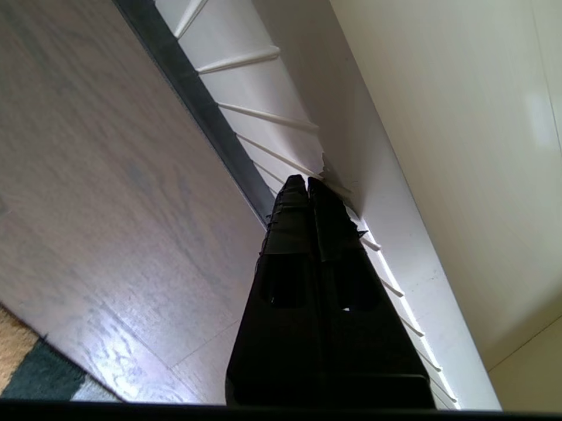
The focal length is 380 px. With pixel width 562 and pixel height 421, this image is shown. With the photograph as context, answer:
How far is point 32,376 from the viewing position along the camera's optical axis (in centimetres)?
50.7

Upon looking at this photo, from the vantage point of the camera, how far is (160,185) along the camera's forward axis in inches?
19.66

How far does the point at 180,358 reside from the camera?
587 millimetres

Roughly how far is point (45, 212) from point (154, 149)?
155 mm

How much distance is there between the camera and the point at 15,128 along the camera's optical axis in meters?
0.422

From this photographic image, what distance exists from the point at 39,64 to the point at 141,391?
48.2 cm

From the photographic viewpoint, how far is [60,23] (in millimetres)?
409

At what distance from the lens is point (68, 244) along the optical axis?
0.480 metres

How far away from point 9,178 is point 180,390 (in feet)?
1.329

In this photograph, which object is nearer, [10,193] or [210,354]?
[10,193]

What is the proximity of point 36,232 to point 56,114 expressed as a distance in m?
0.150

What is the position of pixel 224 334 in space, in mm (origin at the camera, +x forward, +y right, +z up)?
(607, -92, -202)

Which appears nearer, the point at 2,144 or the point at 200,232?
the point at 2,144

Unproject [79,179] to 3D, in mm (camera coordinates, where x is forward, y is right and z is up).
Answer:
(462, -252, 39)

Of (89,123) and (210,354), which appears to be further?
(210,354)

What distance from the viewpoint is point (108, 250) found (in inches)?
19.70

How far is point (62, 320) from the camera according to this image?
1.656 ft

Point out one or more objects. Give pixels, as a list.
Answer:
- handle [200,106]
